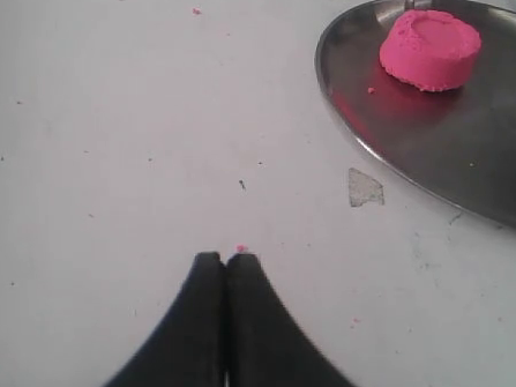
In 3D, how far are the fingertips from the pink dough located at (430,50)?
32.8 cm
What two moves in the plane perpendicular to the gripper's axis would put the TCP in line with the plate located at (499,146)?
right by 18.3 cm and down by 6.2 cm
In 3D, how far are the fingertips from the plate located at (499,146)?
31.8 cm
